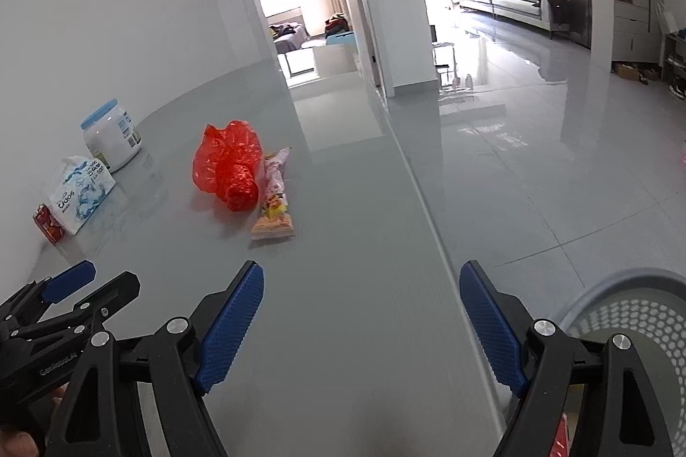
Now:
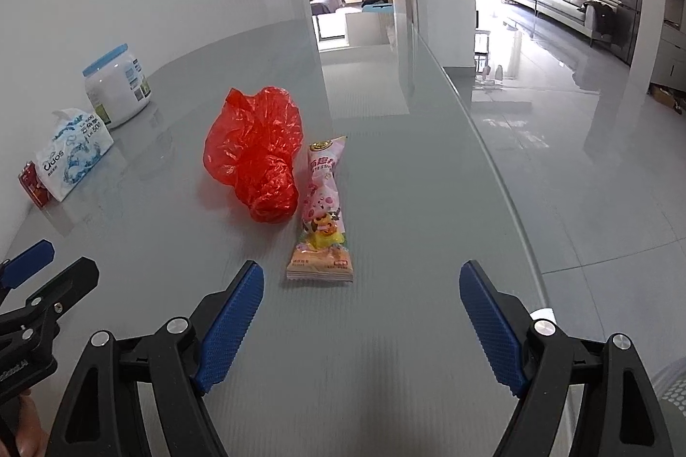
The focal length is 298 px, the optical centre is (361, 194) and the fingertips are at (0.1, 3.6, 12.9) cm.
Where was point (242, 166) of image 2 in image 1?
[219, 175]
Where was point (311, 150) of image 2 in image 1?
[266, 159]
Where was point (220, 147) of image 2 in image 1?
[203, 166]
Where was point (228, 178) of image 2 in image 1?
[210, 186]
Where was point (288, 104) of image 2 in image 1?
[248, 131]
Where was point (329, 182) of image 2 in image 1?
[276, 177]
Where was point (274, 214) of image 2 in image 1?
[241, 199]
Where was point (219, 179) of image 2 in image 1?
[205, 189]
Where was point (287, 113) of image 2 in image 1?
[248, 137]
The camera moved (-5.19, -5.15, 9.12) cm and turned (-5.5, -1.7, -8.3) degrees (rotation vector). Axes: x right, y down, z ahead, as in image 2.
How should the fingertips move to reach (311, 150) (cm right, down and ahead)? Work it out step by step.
In image 1: (266, 159)
Lens distortion: small
With the camera's turn undone = (266, 159) rotated by (5.5, 1.7, 8.3) degrees = (282, 117)
Shift in y = 117 − 150 = -33 px
Pixels from centre = 117 − 194 = -77 px
Depth = (focal length × move down − pixels from centre × move ahead) ÷ shift = (298 × (-5.15) − (-77) × 9.12) ÷ (-33) = (-1534.7 − (-702.24)) ÷ (-33) = -832.46 ÷ (-33) = 25.2 cm
Right of the camera = (x − centre x) × depth ÷ focal length = (311 − 361) × 25.2 ÷ 298 = -4.2 cm
Down from the camera = (y − centre y) × depth ÷ focal length = (150 − 194) × 25.2 ÷ 298 = -3.7 cm
Offset = (right, down, depth) − fingertips = (-4.2, -3.7, 25.2) − (0.1, 3.6, 12.9) = (-4.3, -7.3, 12.3) cm
If I closed now, would that point be between the fingertips? no
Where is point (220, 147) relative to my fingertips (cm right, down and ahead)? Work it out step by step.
In image 1: (203, 166)
Lens distortion: too large to triangulate
Estimated depth ≈ 23.2 cm
Right of the camera ≈ -12.1 cm
Down from the camera ≈ -4.0 cm
Offset = (right, down, depth) − fingertips = (-12.1, -4.0, 23.2) − (0.1, 3.6, 12.9) = (-12.2, -7.6, 10.3) cm
If I closed now, would that point be between the fingertips? no
